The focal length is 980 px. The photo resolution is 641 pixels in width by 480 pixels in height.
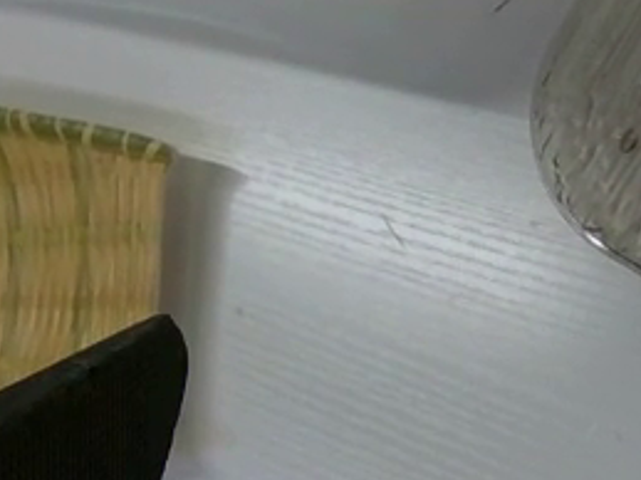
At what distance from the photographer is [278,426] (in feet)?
1.274

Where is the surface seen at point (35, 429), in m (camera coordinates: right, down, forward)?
(-0.030, 0.020, 0.111)

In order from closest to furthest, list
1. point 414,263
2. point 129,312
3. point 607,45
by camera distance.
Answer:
1. point 607,45
2. point 414,263
3. point 129,312

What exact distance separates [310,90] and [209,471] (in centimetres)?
15.7

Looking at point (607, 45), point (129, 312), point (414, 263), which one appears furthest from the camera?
point (129, 312)

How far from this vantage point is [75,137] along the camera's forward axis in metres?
0.411

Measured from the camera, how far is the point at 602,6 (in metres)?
0.347

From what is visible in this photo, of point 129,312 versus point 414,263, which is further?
point 129,312

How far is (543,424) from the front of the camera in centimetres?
34.2

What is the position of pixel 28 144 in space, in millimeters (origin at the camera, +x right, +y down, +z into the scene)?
(-117, -39, 424)

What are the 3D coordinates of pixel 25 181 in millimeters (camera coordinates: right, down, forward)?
(-120, -24, 432)

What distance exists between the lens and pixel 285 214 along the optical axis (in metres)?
0.399

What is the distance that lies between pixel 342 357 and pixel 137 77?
0.156m

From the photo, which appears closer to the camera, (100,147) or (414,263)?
(414,263)

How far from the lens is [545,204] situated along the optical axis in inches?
13.86

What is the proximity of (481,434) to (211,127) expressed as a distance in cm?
17.0

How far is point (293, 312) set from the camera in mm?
391

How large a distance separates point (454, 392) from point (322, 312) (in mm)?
62

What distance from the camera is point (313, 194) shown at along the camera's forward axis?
15.54 inches

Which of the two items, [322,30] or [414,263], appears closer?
[414,263]

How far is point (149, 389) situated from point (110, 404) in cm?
1.3

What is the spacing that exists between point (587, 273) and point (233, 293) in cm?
14.4

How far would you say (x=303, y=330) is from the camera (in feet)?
1.276
